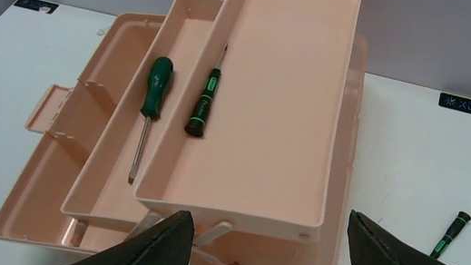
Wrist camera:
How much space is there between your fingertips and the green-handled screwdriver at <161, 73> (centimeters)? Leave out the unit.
37.8
